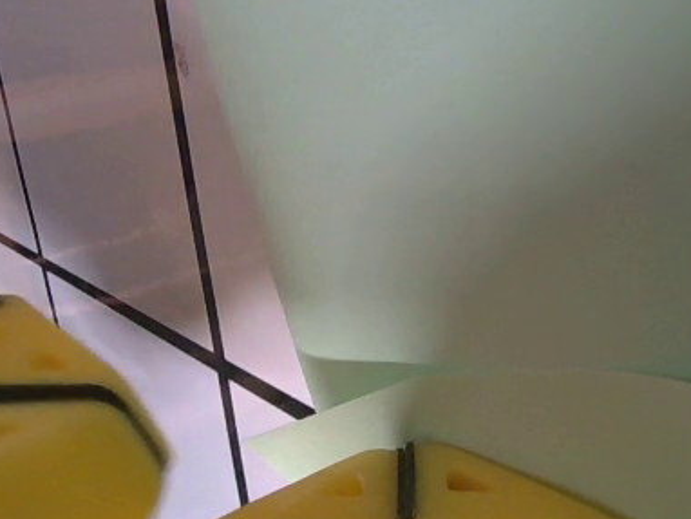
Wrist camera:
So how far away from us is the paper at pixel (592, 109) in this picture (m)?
0.061
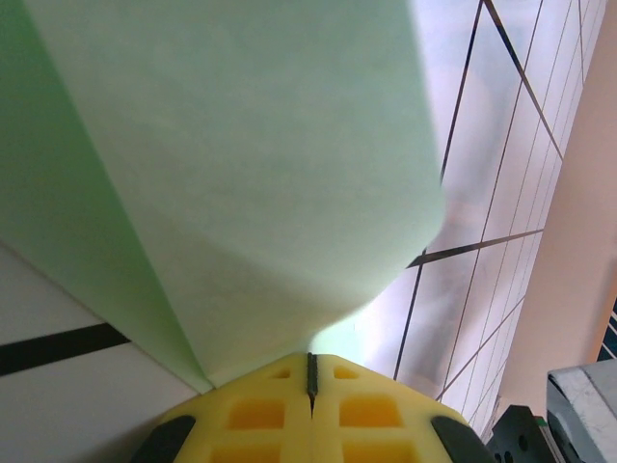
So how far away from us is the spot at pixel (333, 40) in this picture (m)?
0.077
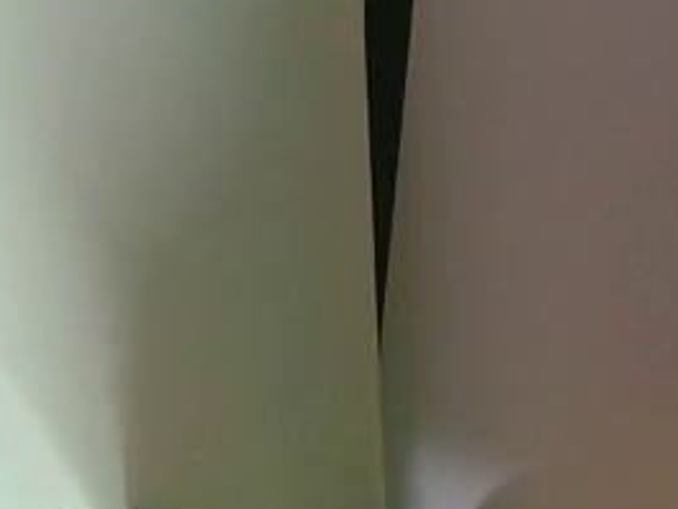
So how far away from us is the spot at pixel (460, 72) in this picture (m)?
0.066
